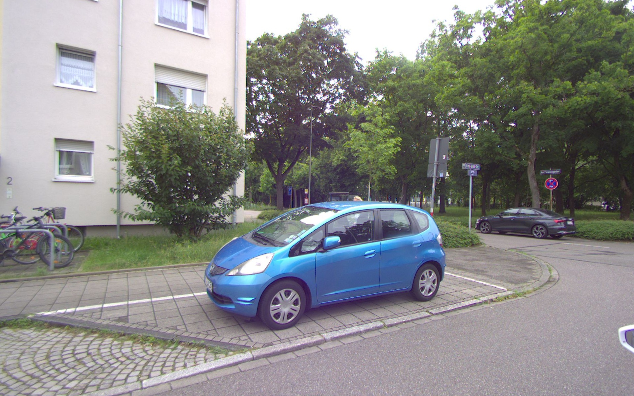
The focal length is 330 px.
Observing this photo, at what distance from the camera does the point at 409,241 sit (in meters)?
4.99

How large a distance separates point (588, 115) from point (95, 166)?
93.0 feet

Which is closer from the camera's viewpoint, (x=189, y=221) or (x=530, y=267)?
(x=530, y=267)

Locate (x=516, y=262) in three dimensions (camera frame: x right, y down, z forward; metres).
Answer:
(5.13, 1.55, 8.47)

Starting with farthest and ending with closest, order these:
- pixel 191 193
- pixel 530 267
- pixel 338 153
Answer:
pixel 338 153 > pixel 191 193 > pixel 530 267

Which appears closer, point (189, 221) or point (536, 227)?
point (189, 221)

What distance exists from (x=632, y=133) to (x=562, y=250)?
37.2 ft

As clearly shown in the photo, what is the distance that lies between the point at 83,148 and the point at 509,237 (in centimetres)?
1649

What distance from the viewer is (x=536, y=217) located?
15.1 m

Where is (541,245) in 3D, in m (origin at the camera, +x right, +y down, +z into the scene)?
(8.08, 1.56, 11.86)

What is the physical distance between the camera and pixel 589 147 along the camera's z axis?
2007 centimetres

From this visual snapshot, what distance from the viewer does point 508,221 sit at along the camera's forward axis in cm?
1623

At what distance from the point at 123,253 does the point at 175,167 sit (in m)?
2.15

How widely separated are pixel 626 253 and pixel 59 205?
57.2ft

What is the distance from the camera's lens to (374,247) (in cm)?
462

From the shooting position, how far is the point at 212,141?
27.8 ft

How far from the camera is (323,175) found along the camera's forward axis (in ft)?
150

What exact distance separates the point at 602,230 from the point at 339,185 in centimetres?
3352

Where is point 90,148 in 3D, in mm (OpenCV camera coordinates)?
(-7266, -1600, 10331)

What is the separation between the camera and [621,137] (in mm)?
18012

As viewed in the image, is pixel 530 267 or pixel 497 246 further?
pixel 497 246

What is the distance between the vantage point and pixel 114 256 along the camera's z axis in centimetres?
715

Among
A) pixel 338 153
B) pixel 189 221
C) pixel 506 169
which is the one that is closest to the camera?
pixel 189 221
